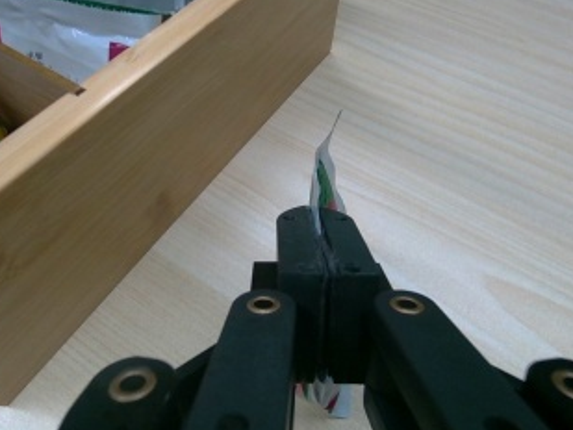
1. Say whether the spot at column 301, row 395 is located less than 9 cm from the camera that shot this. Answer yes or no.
No.
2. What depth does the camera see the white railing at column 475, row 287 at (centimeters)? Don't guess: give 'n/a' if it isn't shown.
n/a
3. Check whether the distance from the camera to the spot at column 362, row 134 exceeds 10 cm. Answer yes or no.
Yes.
